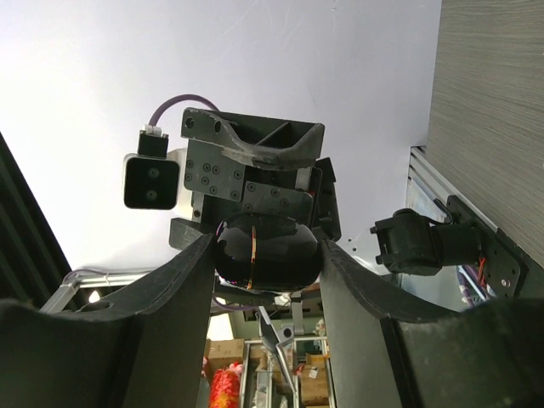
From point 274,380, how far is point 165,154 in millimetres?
4486

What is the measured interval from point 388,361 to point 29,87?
2.844 feet

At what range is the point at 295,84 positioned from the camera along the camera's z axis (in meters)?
0.68

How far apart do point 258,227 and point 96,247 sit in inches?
35.39

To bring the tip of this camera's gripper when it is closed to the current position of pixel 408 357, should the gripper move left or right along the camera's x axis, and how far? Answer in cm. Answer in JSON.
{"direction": "right", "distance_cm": 2.5}

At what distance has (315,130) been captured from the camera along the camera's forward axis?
199 millimetres

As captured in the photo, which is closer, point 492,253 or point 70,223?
point 492,253

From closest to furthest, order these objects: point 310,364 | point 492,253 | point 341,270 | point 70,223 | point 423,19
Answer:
point 341,270, point 492,253, point 423,19, point 70,223, point 310,364

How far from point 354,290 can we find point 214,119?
0.542 feet

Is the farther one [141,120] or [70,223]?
[70,223]

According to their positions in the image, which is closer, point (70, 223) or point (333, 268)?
point (333, 268)

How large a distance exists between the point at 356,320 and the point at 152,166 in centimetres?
22.5

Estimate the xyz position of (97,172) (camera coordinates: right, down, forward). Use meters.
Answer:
(-0.416, -0.075, 0.782)

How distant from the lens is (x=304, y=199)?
22.4cm

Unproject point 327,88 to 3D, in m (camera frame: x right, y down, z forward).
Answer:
(0.112, -0.236, 0.682)

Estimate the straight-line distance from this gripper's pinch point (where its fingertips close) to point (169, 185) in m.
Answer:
0.15

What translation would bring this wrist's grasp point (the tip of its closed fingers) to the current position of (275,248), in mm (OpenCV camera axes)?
(4, 0, -17)

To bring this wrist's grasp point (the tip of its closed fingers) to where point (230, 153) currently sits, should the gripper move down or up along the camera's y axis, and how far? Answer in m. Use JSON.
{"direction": "up", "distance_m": 0.048}

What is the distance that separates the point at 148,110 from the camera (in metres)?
0.71

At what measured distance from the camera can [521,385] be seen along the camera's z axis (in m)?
0.03

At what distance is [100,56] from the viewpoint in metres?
0.66

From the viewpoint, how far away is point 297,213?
8.89 inches

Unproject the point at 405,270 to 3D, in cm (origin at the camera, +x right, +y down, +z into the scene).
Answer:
(19.0, 9.6, 47.5)

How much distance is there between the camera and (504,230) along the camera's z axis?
433mm

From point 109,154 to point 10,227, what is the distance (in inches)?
71.07

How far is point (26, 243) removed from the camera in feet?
7.18

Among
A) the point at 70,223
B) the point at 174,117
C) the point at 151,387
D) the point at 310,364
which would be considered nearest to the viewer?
the point at 151,387
